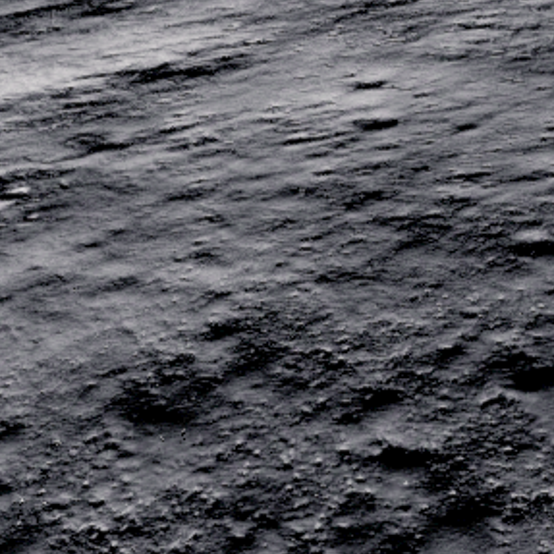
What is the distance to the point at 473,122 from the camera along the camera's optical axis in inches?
587

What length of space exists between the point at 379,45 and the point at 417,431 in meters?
16.8

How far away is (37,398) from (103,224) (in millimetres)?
5757

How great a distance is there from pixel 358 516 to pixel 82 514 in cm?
377

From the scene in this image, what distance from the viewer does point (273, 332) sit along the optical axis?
10416 millimetres

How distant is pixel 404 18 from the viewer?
23.5 m

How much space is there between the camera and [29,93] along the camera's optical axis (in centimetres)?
2707

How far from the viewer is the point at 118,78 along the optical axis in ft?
87.3

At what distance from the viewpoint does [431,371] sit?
887 centimetres

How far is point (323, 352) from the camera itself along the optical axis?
9.74 meters

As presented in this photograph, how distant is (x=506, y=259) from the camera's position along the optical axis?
34.5 ft

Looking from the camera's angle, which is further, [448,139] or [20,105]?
[20,105]

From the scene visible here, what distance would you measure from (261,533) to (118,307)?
5.96 metres

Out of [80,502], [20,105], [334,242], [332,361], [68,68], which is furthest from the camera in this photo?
[68,68]

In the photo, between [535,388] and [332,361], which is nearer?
[535,388]

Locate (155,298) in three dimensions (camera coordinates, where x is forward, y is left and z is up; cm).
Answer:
(1207, 227, -46)

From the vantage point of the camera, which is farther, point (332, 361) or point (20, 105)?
point (20, 105)

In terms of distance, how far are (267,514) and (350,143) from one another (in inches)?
411

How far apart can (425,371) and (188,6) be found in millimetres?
30578

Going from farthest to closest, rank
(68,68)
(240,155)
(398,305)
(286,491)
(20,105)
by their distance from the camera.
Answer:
(68,68)
(20,105)
(240,155)
(398,305)
(286,491)

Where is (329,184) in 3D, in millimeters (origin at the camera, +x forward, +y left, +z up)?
(14262, -1238, 2039)

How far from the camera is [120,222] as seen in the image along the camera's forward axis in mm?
15077

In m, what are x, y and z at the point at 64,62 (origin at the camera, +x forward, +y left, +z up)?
(30.71, 9.61, 9.67)
